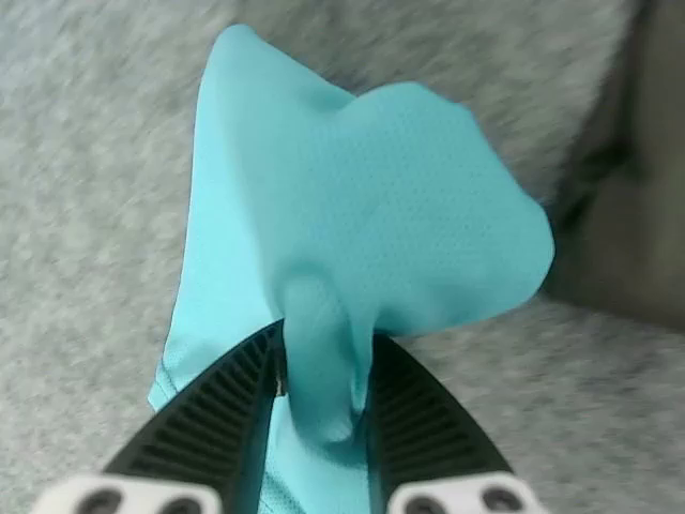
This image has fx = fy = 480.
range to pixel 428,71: 7in
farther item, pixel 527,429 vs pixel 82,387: Pixel 82,387
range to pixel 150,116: 8in
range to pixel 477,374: 8in
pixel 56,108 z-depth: 8in
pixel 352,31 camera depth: 7in
